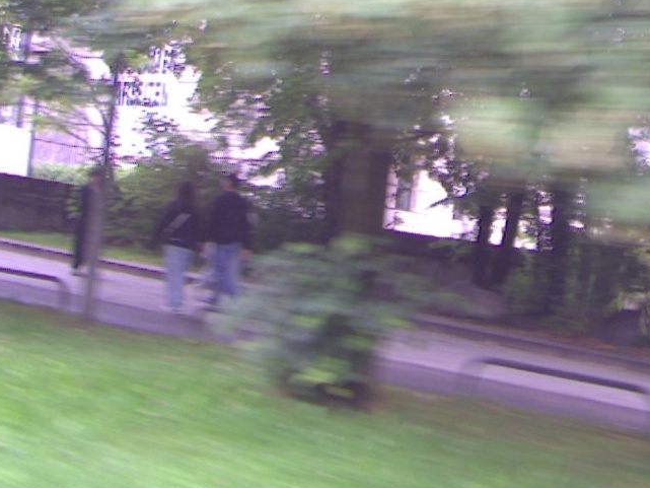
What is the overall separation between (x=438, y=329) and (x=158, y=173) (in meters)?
8.71

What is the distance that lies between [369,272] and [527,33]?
3.76m

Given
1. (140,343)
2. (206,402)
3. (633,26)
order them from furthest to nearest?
(140,343), (206,402), (633,26)

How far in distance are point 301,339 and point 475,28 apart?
3.68 metres

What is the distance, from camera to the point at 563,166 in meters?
3.05

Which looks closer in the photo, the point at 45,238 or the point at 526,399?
the point at 526,399

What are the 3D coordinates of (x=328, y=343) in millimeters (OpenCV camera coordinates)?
(40, 641, 6874)

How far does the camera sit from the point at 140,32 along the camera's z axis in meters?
6.03

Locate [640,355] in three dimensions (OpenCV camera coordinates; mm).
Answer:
(4137, 1412, 12721)

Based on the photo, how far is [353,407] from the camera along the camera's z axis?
7069 mm

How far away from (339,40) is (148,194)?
19.1m

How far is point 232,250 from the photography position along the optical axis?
553 inches

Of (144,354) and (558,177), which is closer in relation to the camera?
(558,177)

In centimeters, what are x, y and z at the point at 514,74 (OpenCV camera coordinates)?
(62, -54, 328)

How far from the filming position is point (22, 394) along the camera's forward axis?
6743 millimetres

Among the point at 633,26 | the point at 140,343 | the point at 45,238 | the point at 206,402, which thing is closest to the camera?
the point at 633,26

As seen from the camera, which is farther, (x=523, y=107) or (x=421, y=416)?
(x=421, y=416)

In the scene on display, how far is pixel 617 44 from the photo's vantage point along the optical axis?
3137 millimetres

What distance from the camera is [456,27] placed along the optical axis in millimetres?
3273

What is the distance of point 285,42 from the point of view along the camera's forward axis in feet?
11.3

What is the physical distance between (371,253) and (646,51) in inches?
166

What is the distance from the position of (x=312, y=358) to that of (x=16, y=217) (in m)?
19.5

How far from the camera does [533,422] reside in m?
7.12
